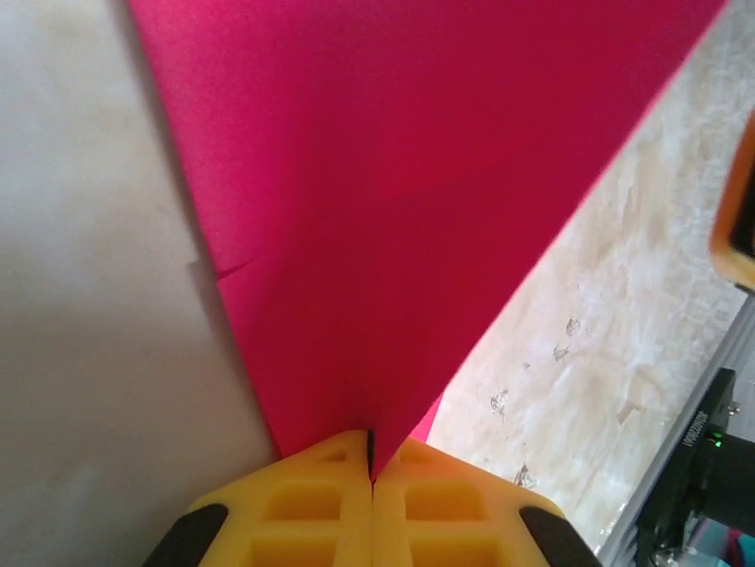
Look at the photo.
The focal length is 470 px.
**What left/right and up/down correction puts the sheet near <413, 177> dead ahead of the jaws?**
right 7 mm, up 52 mm

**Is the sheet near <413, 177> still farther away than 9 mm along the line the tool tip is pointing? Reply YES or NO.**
YES

